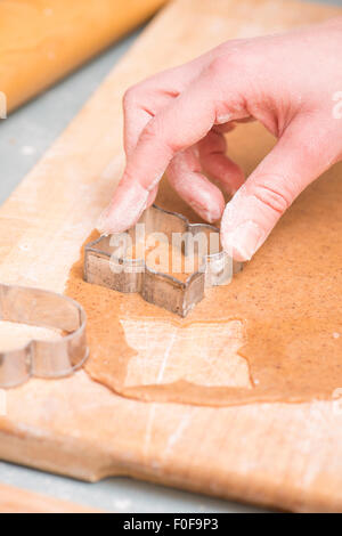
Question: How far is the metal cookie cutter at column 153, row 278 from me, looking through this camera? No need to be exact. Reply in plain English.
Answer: The metal cookie cutter at column 153, row 278 is at a depth of 368 mm.

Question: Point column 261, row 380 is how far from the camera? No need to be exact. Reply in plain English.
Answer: The distance between the lens and point column 261, row 380 is 345 mm.

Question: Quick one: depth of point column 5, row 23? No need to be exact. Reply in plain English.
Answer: Looking through the camera, point column 5, row 23 is about 493 mm away.

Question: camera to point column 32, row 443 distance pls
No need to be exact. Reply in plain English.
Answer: From the viewpoint of this photo, point column 32, row 443 is 329 mm away.

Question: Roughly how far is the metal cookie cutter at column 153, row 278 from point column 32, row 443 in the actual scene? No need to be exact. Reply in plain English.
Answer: Measured in 3D, the distance from the metal cookie cutter at column 153, row 278 to point column 32, row 443 is 74 mm.

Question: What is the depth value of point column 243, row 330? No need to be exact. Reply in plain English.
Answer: From the lens, point column 243, row 330 is about 365 mm away.

